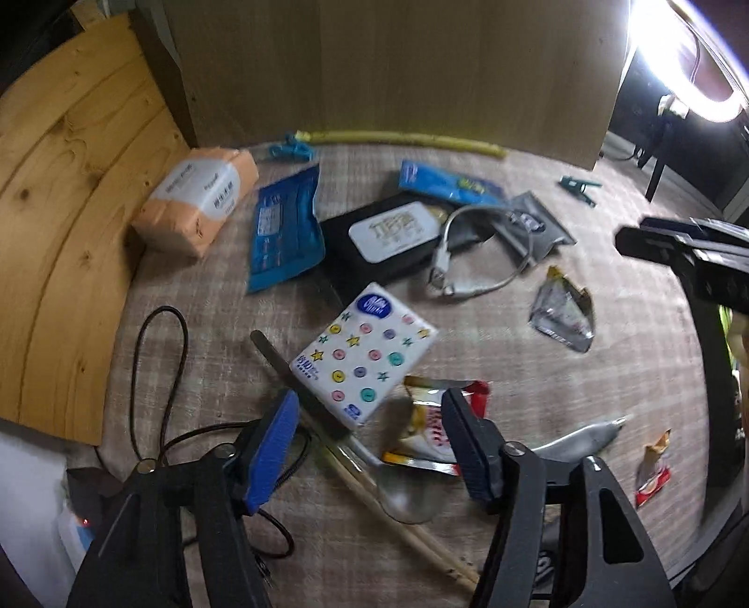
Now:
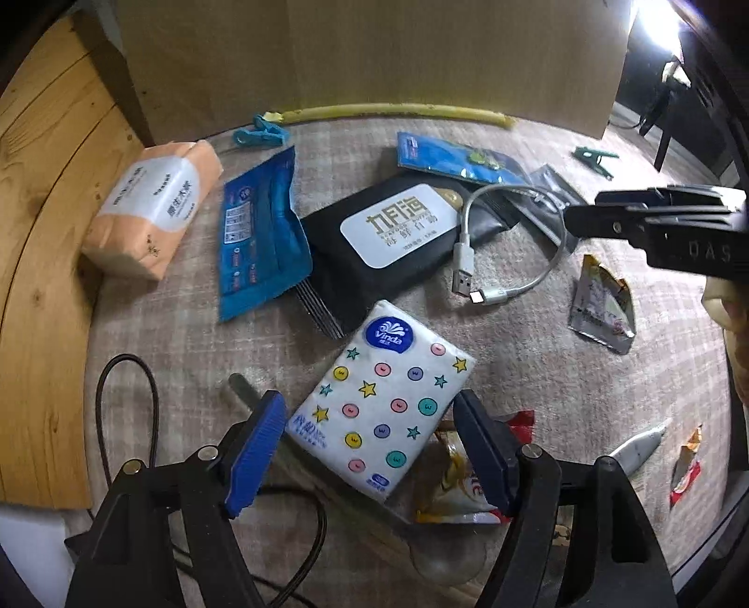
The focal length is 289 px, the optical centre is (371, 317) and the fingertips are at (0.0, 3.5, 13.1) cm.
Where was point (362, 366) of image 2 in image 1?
[351, 325]
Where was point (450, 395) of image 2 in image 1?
[415, 354]
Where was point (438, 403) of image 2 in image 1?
[404, 357]
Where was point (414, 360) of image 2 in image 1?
[390, 324]
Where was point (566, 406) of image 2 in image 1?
[522, 386]
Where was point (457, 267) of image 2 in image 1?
[434, 265]
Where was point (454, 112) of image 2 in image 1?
[454, 144]
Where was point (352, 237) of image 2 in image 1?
[356, 238]
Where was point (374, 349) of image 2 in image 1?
[361, 314]
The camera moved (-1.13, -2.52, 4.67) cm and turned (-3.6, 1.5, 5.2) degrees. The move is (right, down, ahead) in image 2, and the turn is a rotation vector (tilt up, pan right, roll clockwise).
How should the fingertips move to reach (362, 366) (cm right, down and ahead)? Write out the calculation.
In image 1: (351, 325)
Lens distortion: small
With the camera's turn undone = (351, 325) rotated by (3.6, -1.5, -5.2) degrees = (343, 309)
Parallax in y = 309 - 366 = -57 px
Pixels from centre = 309 - 317 = -8 px
Depth = (focal length * move down - pixels from centre * move ahead) / parallax = (289 * (-2.52) - (-8) * 4.67) / (-57) = (-728.28 - (-37.36)) / (-57) = -690.92 / (-57) = 12.1 cm
Right of the camera = (x - centre x) * depth / focal length = (362 - 371) * 12.1 / 289 = -0.4 cm
Down from the camera = (y - centre y) * depth / focal length = (366 - 317) * 12.1 / 289 = 2.1 cm
Offset = (right, down, depth) - fingertips = (-0.4, 2.1, 12.1) - (0.0, 3.5, 13.1) = (-0.4, -1.4, -1.0) cm
Between the fingers? maybe
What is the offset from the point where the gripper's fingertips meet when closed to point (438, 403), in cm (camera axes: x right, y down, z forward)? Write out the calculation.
In image 1: (404, 357)
Lens distortion: too large to triangulate
Depth by eye: about 11.2 cm
Right of the camera: about 2.8 cm
Down from the camera: about 3.5 cm
Offset = (right, down, depth) - fingertips = (2.8, 3.5, 11.2) - (0.0, 3.5, 13.1) = (2.8, 0.0, -1.9) cm
Between the fingers? maybe
